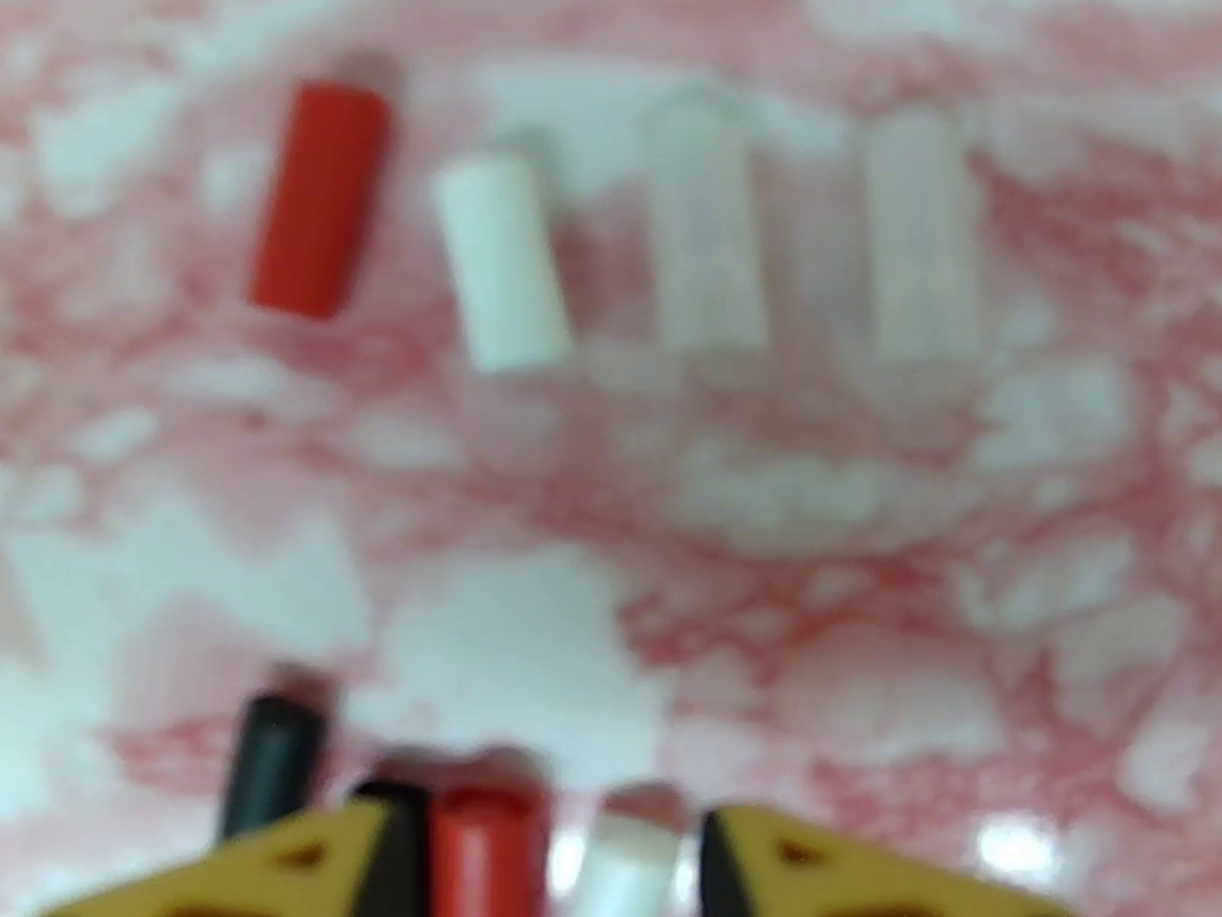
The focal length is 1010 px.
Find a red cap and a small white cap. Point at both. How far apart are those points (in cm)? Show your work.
Red cap: at (330, 154), depth: about 15.4 cm
Small white cap: at (708, 277), depth: about 14.6 cm
Difference in the image plane: about 6.2 cm
Depth difference = 15.4 - 14.6 = 0.8 cm
Distance = sqrt(difference in the image plane^2 + depth difference^2) = sqrt(6.2^2 + 0.8^2) = 6.3 cm
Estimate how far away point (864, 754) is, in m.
0.142
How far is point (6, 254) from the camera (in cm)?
18.6
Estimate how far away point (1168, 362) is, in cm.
13.3
